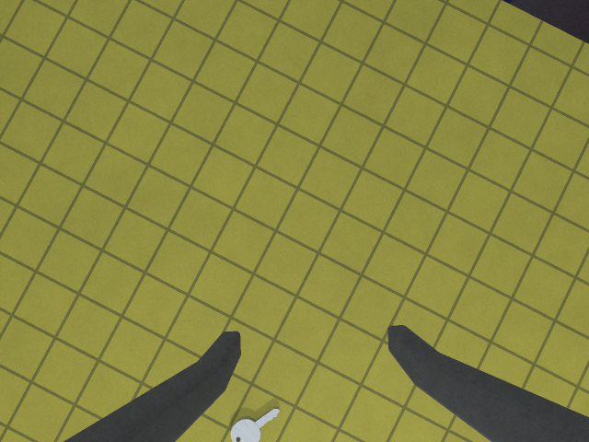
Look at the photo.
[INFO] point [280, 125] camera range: 23.3 centimeters
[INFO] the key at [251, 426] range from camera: 22.1 centimeters
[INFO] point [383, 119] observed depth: 23.3 centimeters
